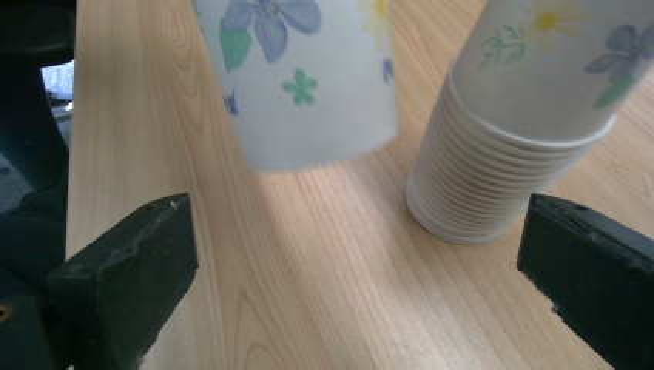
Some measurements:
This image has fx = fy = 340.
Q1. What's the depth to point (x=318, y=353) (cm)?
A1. 18.1

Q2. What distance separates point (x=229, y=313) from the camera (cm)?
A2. 19.3

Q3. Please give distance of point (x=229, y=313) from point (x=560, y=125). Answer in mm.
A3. 187

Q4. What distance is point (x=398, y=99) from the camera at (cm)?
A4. 28.9

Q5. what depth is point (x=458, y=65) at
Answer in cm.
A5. 14.9

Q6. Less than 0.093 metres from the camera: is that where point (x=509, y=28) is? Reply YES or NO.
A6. NO

